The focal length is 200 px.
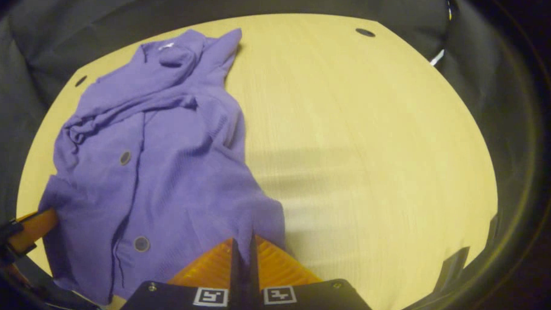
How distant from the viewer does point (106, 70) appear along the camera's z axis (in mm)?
364

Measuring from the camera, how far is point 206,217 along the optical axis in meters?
0.168

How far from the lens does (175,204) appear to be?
0.584 ft

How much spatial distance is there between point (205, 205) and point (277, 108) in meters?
0.163

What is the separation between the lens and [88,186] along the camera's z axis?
17.1cm

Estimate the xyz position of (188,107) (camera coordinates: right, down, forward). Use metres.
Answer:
(-0.118, -0.074, 0.240)

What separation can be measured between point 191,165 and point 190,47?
0.872 feet

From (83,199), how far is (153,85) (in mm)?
227

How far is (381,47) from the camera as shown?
14.09 inches

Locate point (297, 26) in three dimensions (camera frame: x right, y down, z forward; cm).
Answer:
(7.4, -36.6, 39.4)

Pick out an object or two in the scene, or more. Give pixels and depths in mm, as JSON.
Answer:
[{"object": "cardigan", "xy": [169, 171], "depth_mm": 188}]

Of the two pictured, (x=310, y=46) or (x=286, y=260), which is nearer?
(x=286, y=260)

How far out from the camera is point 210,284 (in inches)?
2.92

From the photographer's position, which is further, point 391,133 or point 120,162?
point 391,133

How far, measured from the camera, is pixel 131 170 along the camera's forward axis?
19.0cm

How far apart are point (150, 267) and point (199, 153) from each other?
6.15 inches

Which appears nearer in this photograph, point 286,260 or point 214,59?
point 286,260

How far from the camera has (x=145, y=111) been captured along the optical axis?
0.783 ft
